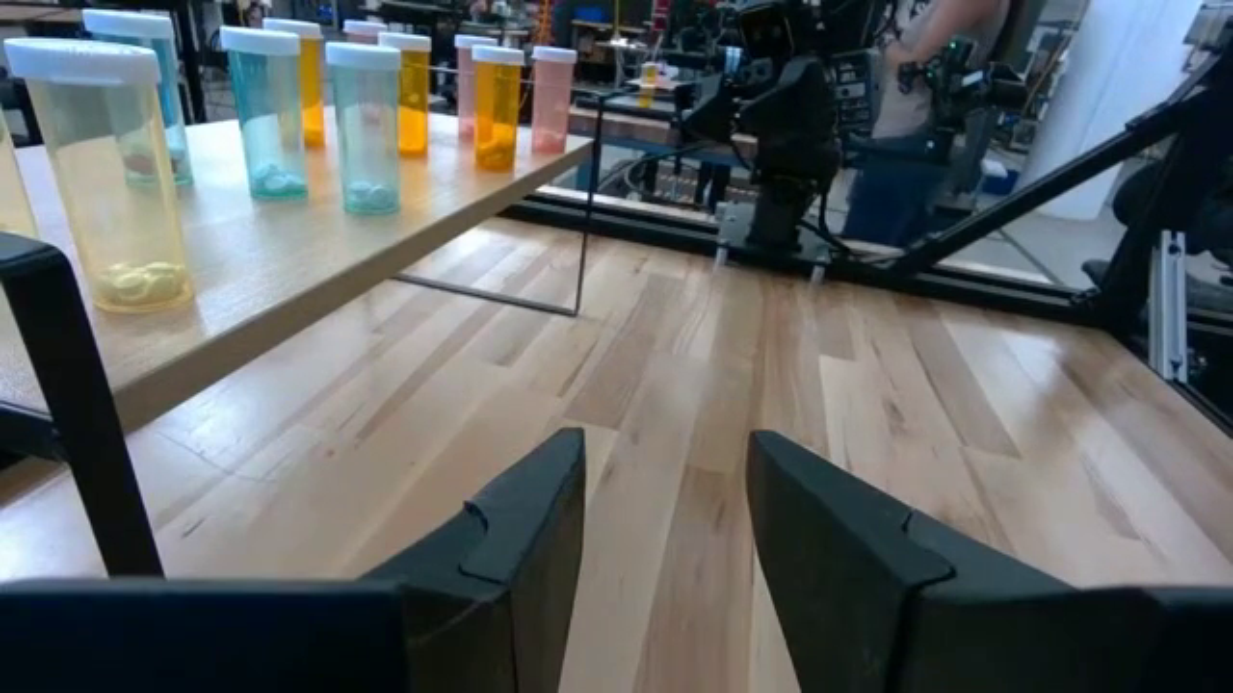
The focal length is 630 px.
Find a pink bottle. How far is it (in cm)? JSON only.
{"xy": [553, 58], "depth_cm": 38.0}
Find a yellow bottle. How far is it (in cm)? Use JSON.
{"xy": [498, 60], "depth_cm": 31.6}
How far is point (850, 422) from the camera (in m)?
0.434
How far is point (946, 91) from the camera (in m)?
0.473
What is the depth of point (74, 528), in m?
0.273
